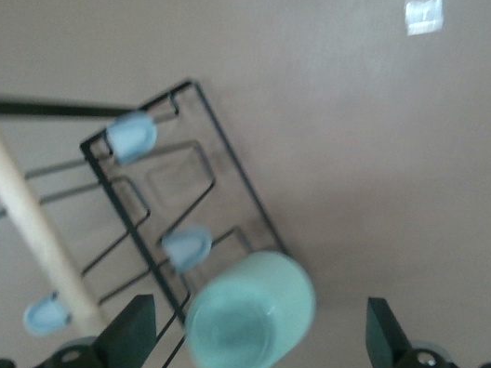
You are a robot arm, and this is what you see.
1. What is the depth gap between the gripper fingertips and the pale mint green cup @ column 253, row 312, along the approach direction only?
That'd be 0.043 m.
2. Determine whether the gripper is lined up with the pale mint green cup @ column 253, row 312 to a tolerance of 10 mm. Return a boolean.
false
